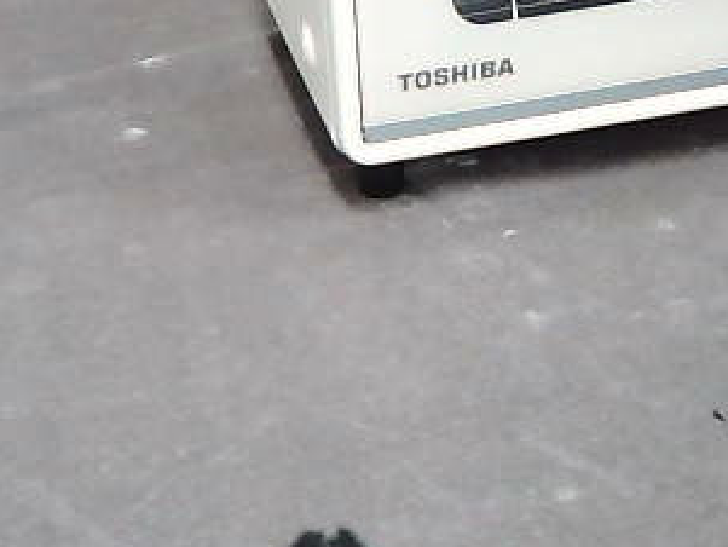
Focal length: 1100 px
what is the distance from camera to the spot at column 35, row 267 minus the distance to the spot at column 644, row 485 -> Approximately 10.7 centimeters.
Give me the direct distance from the spot at column 610, row 429 to the spot at column 506, row 357. -> Approximately 4.3 centimeters.
is the spot at column 506, row 357 further away than 20 centimeters from cam -> Yes.
Measure the spot at column 572, row 226 to the spot at column 327, row 453, straight line. -> Approximately 14.3 centimeters.
